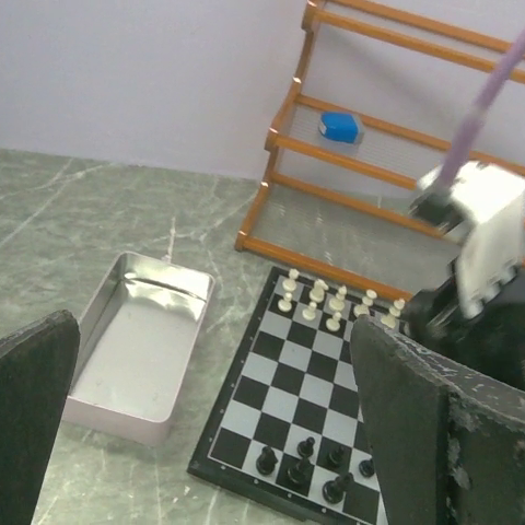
the black pawn seen at (266,459) lateral displacement (cm) = right 3.7
the metal tray seen at (141,322) lateral displacement (cm) = left 9.9
the board seen at (286,404) lateral displacement (cm) = right 6.0
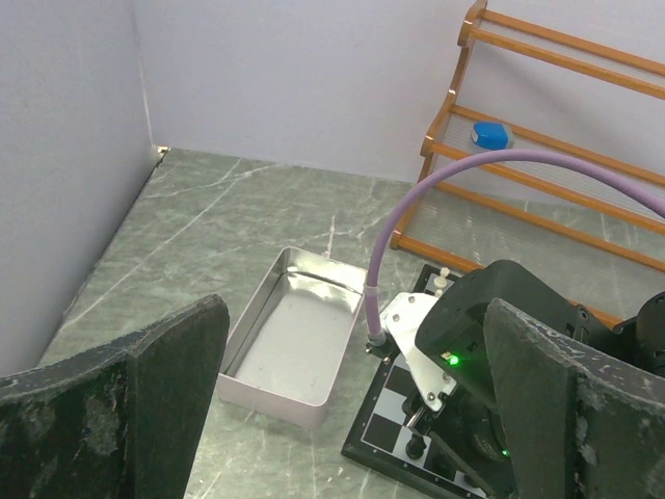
the metal tray seen at (290,335) lateral displacement (cm) = left 9.2
